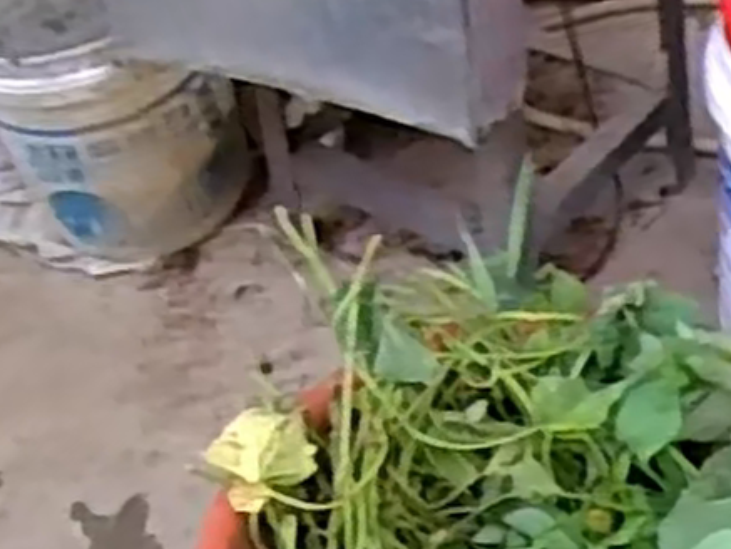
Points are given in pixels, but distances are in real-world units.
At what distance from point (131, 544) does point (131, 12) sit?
501 mm

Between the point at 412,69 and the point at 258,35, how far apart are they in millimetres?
173

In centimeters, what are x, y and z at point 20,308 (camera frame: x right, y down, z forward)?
(-40.8, 4.2, 161.3)

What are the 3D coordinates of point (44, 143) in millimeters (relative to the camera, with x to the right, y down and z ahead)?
(-341, -139, 1456)

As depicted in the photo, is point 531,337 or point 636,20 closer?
point 531,337

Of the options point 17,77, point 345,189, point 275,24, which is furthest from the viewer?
point 345,189

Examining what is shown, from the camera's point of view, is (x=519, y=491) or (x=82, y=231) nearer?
(x=519, y=491)

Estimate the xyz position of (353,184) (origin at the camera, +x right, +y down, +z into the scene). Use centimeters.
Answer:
(-1.2, -9.8, 147.8)

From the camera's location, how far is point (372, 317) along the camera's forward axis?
1.030m

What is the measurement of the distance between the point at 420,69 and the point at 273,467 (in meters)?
0.349

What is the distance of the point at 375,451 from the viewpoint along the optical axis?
1007 mm

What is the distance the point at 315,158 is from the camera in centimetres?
145.9

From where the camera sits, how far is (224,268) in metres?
1.546

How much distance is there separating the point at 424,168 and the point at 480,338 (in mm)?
478

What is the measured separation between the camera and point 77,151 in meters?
1.476

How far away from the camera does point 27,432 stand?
1.438m

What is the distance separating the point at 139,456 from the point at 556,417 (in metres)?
0.525

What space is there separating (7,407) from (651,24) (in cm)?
81.8

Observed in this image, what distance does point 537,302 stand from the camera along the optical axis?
3.527 ft

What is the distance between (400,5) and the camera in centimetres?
107.5

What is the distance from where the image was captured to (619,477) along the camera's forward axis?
1.047 m

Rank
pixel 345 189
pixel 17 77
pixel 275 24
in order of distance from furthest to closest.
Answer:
1. pixel 345 189
2. pixel 17 77
3. pixel 275 24

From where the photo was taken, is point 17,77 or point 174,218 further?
point 174,218
